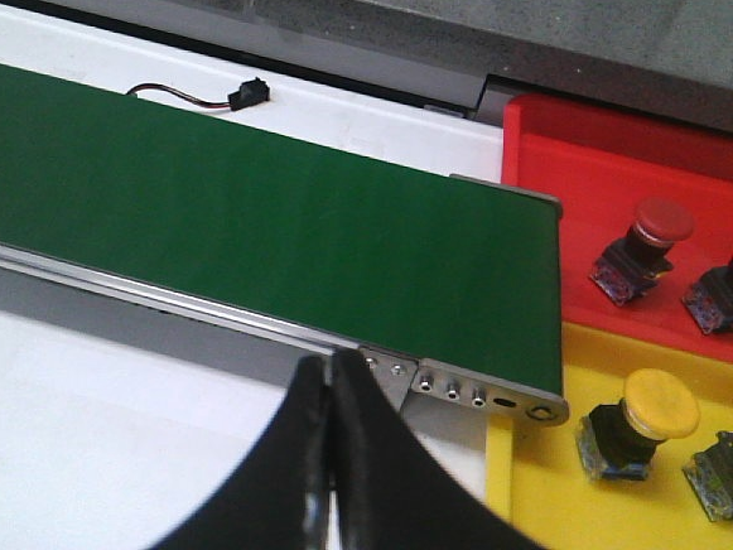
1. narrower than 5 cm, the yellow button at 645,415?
Yes
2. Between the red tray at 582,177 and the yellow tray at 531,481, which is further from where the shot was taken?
red tray
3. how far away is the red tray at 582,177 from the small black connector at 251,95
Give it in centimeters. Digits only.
30.3
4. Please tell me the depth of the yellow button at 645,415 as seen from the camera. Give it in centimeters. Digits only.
31.7
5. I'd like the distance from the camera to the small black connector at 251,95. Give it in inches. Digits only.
22.1
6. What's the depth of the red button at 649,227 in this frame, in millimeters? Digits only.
408
